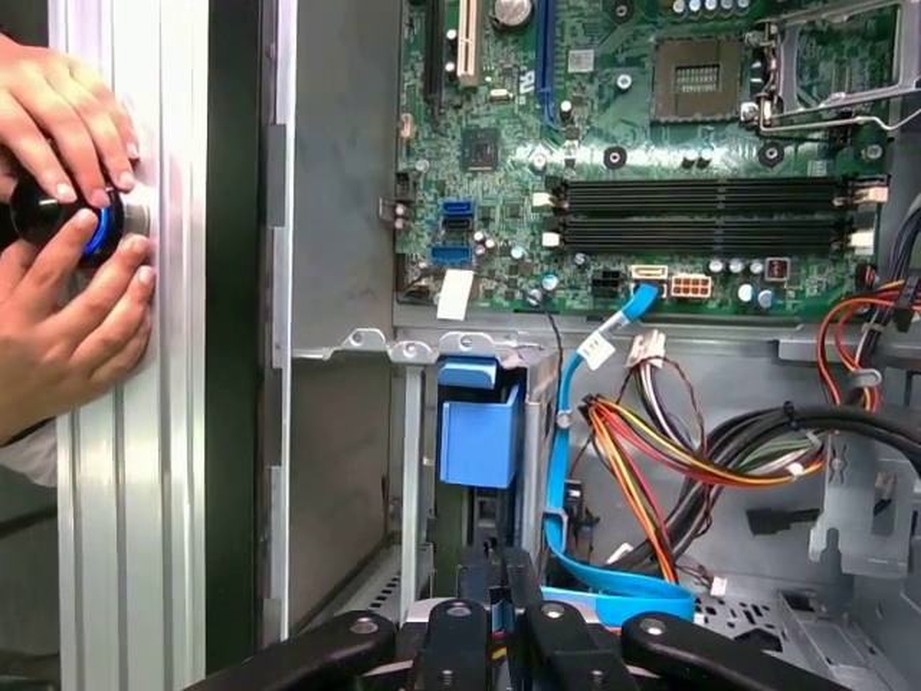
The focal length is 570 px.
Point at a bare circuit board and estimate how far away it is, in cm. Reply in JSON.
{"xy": [586, 159], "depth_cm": 29.9}
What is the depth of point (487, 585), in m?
0.139
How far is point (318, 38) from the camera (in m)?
0.239
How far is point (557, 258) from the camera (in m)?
0.304
